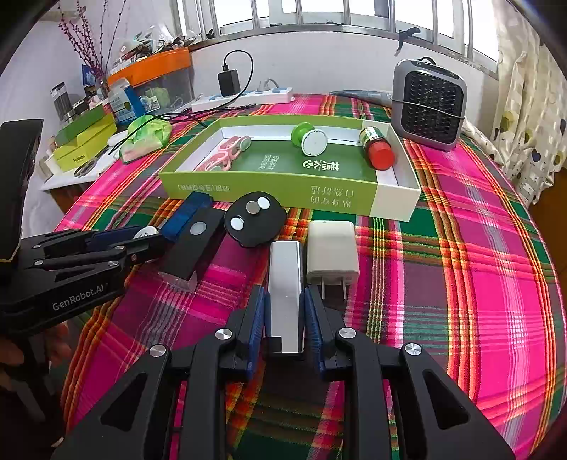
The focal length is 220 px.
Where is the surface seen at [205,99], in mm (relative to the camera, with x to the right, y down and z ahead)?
(-197, -355, 455)

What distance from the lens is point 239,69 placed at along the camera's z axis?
54.7cm

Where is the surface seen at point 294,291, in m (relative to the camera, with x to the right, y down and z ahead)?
(0.007, 0.030, 0.121)

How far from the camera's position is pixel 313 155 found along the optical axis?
237 mm

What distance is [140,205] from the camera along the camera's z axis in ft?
0.712

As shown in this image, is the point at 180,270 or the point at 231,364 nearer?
the point at 231,364

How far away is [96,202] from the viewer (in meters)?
0.246

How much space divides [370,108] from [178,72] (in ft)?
1.946

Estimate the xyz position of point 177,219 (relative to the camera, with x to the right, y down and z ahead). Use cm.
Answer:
(-8.9, -1.6, 17.1)

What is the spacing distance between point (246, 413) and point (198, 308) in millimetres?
74

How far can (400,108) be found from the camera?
9.30 inches

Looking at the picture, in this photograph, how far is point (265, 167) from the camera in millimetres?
231

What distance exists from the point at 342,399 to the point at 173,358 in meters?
0.088

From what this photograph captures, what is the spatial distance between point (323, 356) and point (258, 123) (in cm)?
28.8

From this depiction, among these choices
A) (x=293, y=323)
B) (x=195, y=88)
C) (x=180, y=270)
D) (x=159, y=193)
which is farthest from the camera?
(x=195, y=88)

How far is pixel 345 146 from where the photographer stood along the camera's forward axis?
250 mm

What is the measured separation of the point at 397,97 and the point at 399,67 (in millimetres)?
49

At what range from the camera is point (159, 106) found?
0.517 metres

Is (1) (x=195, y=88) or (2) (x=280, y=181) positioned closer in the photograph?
(2) (x=280, y=181)

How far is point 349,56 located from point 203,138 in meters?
0.541

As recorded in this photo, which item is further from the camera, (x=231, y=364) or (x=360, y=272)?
(x=360, y=272)

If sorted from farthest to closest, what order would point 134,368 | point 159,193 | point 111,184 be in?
1. point 111,184
2. point 159,193
3. point 134,368

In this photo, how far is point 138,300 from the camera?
0.451 feet
